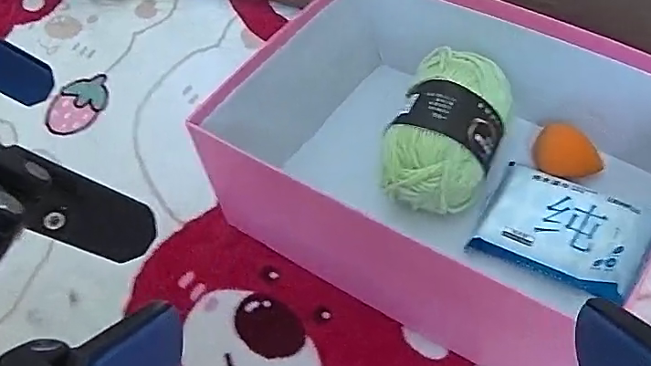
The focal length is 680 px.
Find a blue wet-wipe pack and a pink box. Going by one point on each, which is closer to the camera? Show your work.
Blue wet-wipe pack: at (573, 234), depth ≈ 44.7 cm
Pink box: at (289, 135), depth ≈ 52.8 cm
Comparison: 44.7 < 52.8
Closer: blue wet-wipe pack
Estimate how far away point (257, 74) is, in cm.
46.6
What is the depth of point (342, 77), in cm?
56.2
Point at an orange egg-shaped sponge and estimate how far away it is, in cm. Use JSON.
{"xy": [563, 151], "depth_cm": 48.2}
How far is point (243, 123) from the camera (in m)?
0.472
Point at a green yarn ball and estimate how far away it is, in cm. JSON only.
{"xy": [431, 172], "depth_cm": 44.6}
